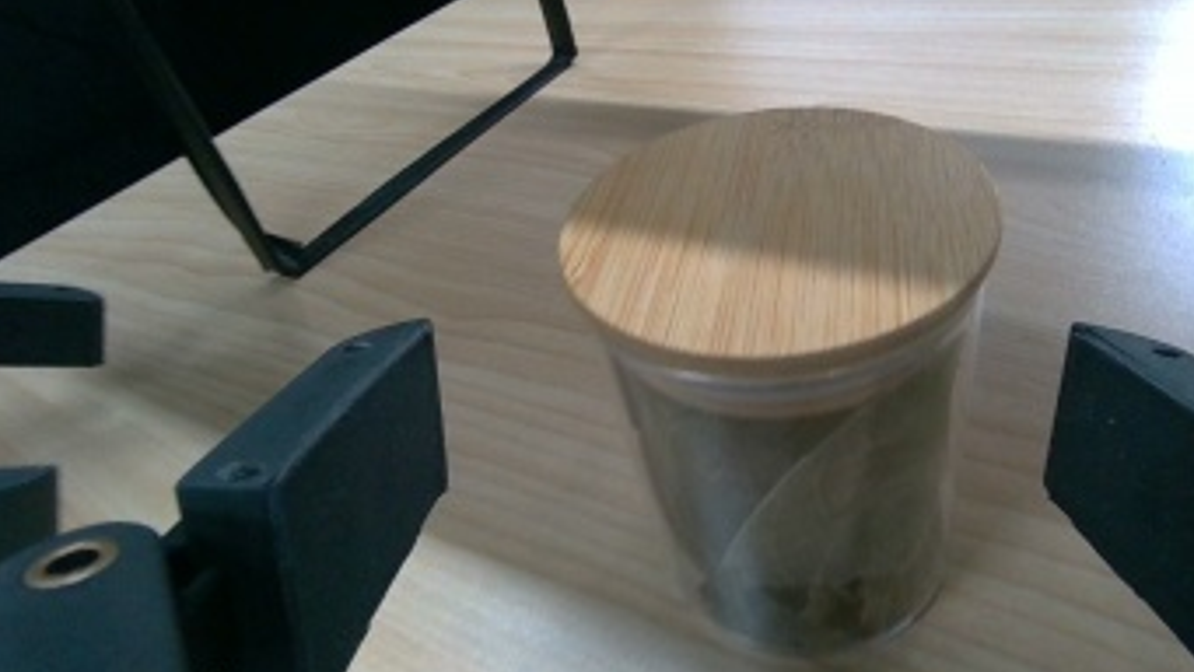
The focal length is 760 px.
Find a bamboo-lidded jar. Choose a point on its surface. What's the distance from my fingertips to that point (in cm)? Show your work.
Where the fingertips would meet: at (737, 361), depth: about 11.2 cm
Bamboo-lidded jar: at (779, 243), depth: about 11.2 cm
Forward = object depth - fingertip depth = 11.2 - 11.2 = 0.0 cm
Right of the fingertips: about 0.6 cm
Down from the fingertips: about -1.7 cm
Distance = sqrt(forward^2 + right^2 + down^2) = sqrt(0.0^2 + 0.6^2 + (-1.7)^2) = 1.8 cm
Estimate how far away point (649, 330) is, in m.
0.10
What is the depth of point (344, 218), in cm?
31.5
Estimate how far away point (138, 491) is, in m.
0.22
